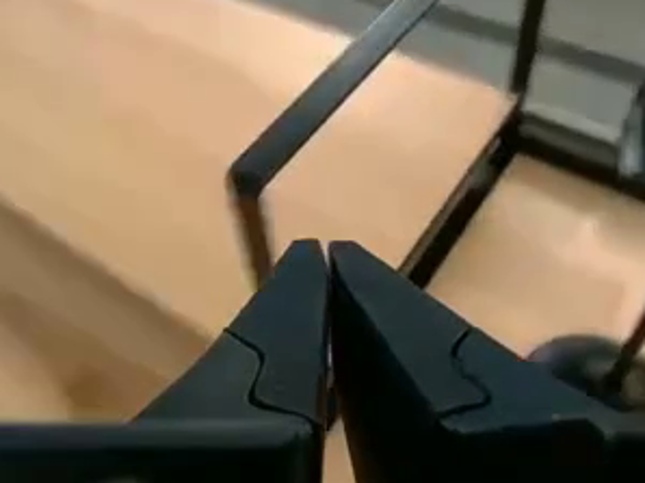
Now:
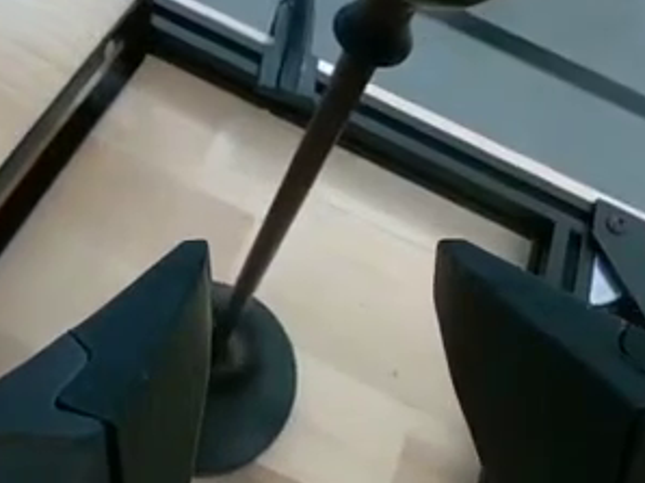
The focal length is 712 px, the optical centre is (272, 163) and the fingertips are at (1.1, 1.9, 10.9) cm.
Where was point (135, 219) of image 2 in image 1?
[525, 285]
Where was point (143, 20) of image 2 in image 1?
[515, 125]
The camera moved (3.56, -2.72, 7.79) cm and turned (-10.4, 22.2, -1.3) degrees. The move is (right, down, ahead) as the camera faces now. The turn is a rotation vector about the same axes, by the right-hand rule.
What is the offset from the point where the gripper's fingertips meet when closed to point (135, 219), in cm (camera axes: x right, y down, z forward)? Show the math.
Same point in image 1: (525, 285)
Lens distortion: small
Without the rotation = (525, 285) rotated by (10.4, -22.2, 1.3) degrees = (236, 152)
Parallax in x = 236 - 135 = 101 px
Pixels from centre = 236 - 272 = -36 px
Depth = (focal length * move right - pixels from centre * move ahead) / parallax = (712 * 3.56 - (-36) * 7.79) / 101 = (2534.72 - (-280.44)) / 101 = 2815.16 / 101 = 27.9 cm
Right of the camera = (x - centre x) * depth / focal length = (135 - 272) * 27.9 / 712 = -5.4 cm
Down from the camera = (y - centre y) * depth / focal length = (219 - 163) * 27.9 / 712 = 2.2 cm
From the fingertips = (right, down, depth) - fingertips = (-5.4, 2.2, 27.9) - (1.1, 1.9, 10.9) = (-6.5, 0.3, 17.0) cm
If I closed now, would that point be between the fingertips? no
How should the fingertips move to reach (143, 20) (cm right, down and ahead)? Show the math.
Same point in image 1: (515, 125)
Lens distortion: small
Without the rotation = (515, 125) rotated by (10.4, -22.2, 1.3) degrees = (234, -1)
Parallax in x = 234 - 143 = 91 px
Pixels from centre = 234 - 272 = -38 px
Depth = (focal length * move right - pixels from centre * move ahead) / parallax = (712 * 3.56 - (-38) * 7.79) / 91 = (2534.72 - (-296.02)) / 91 = 2830.74 / 91 = 31.1 cm
Right of the camera = (x - centre x) * depth / focal length = (143 - 272) * 31.1 / 712 = -5.6 cm
Down from the camera = (y - centre y) * depth / focal length = (20 - 163) * 31.1 / 712 = -6.2 cm
From the fingertips = (right, down, depth) - fingertips = (-5.6, -6.2, 31.1) - (1.1, 1.9, 10.9) = (-6.7, -8.1, 20.2) cm
If I closed now, would that point be between the fingertips? no
